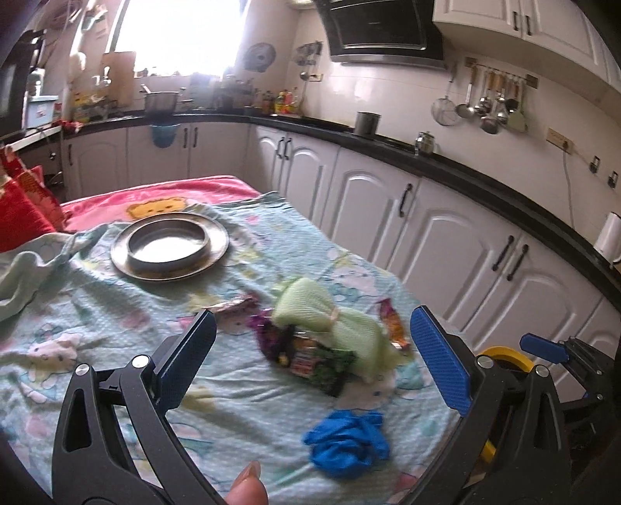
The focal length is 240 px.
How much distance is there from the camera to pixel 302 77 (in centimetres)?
172.6

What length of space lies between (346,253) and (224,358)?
0.937 feet

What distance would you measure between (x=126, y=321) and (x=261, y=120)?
1447 mm

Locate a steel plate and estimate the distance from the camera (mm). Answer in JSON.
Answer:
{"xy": [170, 244], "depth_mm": 348}

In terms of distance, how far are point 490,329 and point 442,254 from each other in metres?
0.332

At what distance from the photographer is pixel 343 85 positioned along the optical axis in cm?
148.0

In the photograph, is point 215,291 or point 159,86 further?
point 159,86

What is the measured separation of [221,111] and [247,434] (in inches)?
78.66

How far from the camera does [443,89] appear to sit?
0.976 meters

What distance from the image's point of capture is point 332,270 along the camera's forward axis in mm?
387

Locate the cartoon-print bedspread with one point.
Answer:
[97,310]

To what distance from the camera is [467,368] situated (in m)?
0.060

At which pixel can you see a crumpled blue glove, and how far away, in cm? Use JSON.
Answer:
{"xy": [347, 443], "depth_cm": 13.6}

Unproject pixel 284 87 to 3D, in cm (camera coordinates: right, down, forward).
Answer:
(-24.7, -151.3, 189.3)

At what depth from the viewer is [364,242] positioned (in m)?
0.998

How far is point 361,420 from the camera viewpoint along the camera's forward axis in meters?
0.158

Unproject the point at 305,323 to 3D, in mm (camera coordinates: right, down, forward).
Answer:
(-5, 73, 223)

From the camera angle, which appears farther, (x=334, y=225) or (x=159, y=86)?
(x=159, y=86)

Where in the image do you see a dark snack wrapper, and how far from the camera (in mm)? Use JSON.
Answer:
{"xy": [306, 357], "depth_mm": 209}

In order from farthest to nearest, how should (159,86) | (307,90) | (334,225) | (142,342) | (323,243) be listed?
(307,90) > (159,86) > (334,225) > (323,243) > (142,342)

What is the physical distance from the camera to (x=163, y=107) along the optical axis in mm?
1068
